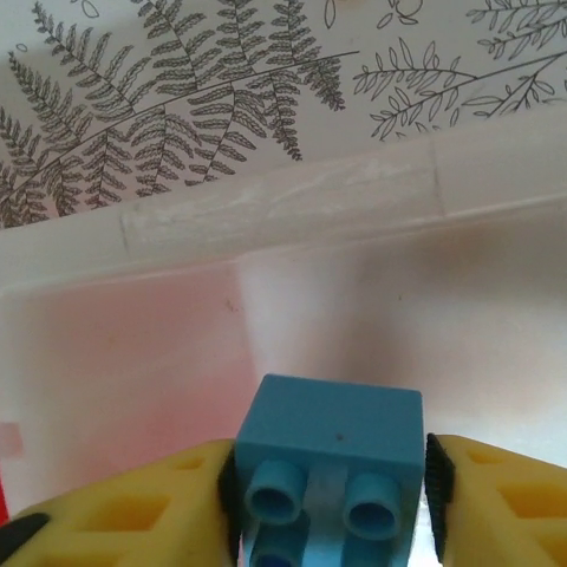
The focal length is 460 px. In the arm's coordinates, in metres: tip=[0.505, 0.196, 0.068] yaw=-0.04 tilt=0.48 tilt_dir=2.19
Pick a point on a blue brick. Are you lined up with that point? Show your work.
Blue brick: pixel (328, 431)
Going straight down, the gripper lands at: (335, 458)
Gap right in the image ≈ 0.002 m
Gap up in the image ≈ 0.009 m
Image right, in the arm's axes = (cos(yaw), sin(yaw)) = (cos(-0.04), sin(-0.04)) = (0.999, -0.040)
Image up, in the arm's axes = (-sin(yaw), cos(yaw)) = (0.040, 0.999)
Move = gap right × image right + gap up × image up = 0.002 × (0.999, -0.040) + 0.009 × (0.040, 0.999) = (0.002, 0.009) m
New position = tip + move = (0.505, 0.196) + (0.002, 0.009) = (0.507, 0.205) m
Length of the move = √(0.002² + 0.009²) = 0.009 m
Lined up (within 0.02 m)? 0.009 < 0.02, so yes
